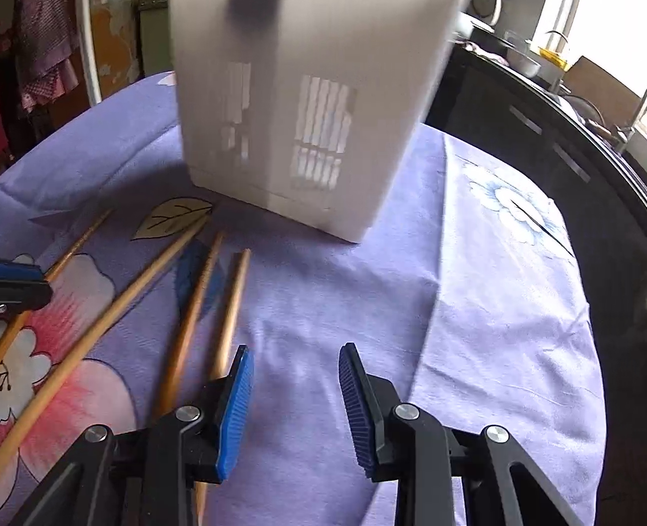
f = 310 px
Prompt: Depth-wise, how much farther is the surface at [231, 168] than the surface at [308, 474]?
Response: The surface at [231, 168] is farther by 2.8 inches.

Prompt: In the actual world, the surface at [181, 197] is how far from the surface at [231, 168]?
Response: It's about 1.7 inches.

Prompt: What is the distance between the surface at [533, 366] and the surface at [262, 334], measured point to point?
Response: I'd say 6.8 inches.

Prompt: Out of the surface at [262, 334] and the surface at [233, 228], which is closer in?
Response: Closer: the surface at [262, 334]

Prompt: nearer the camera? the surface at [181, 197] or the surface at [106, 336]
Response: The nearer one is the surface at [106, 336].

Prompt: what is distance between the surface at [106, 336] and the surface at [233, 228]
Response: Close to 3.9 inches.

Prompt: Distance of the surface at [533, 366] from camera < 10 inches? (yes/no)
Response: yes

